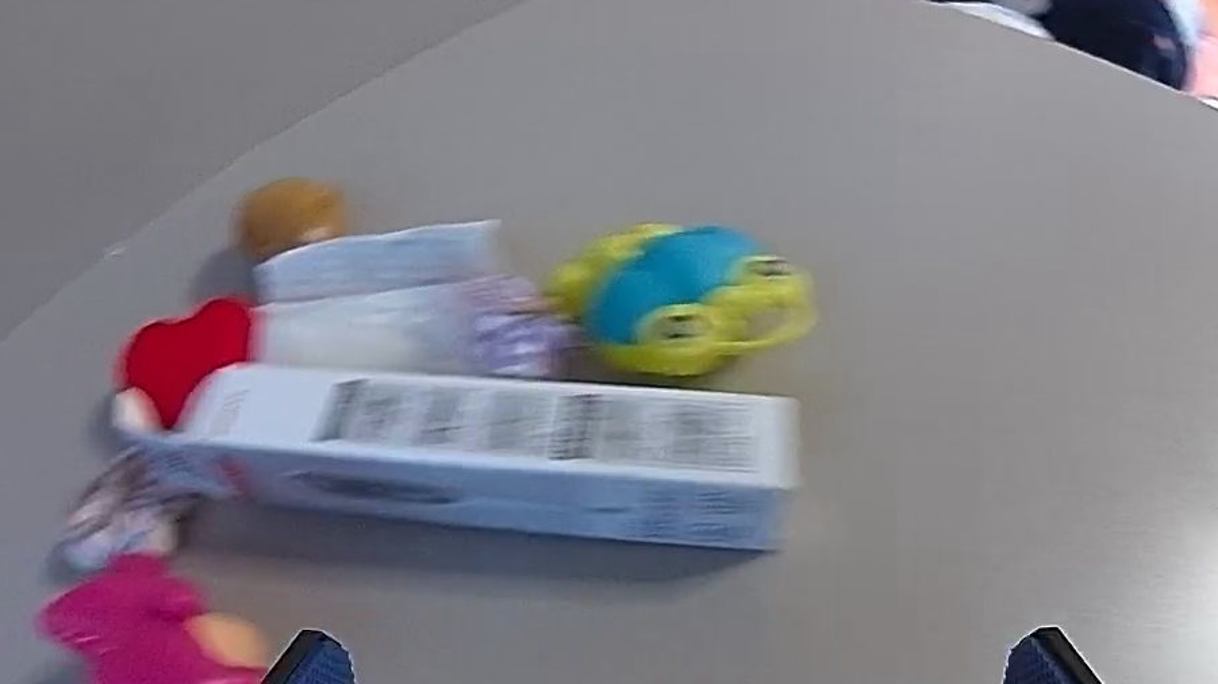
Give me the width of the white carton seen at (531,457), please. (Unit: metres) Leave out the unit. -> 0.035
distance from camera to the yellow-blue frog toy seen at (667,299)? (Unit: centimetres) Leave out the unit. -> 21.3
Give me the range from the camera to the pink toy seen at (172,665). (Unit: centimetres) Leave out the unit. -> 13.6
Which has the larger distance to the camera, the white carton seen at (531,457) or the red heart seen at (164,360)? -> red heart
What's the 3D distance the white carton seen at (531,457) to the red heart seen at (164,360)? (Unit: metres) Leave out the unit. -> 0.123
